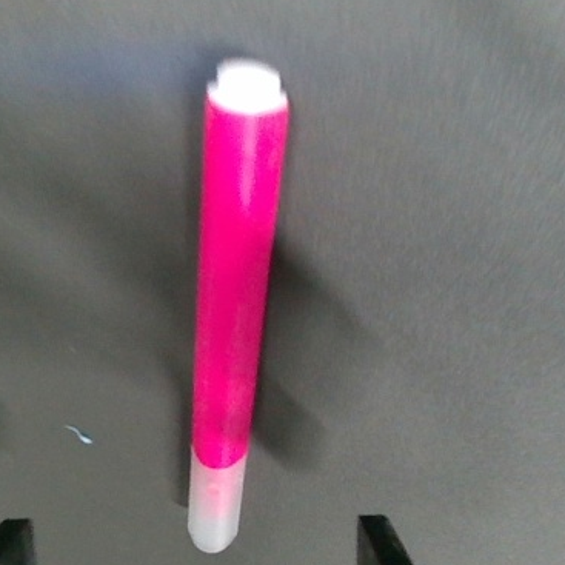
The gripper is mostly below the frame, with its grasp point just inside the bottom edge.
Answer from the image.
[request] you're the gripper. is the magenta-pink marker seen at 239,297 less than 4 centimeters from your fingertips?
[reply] no
